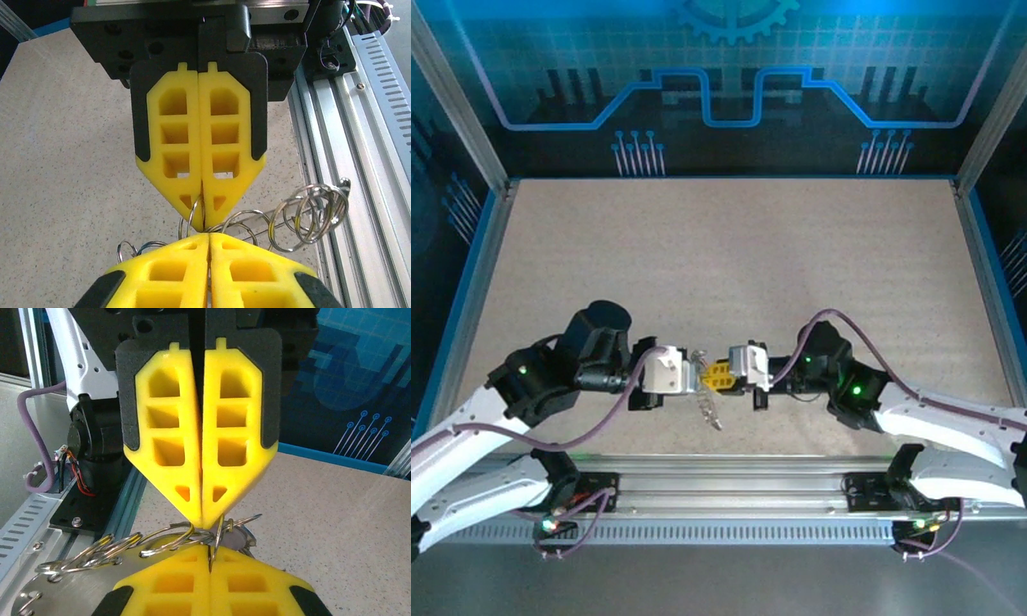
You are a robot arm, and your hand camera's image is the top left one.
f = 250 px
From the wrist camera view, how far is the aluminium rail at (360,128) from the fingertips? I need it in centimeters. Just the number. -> 31.2
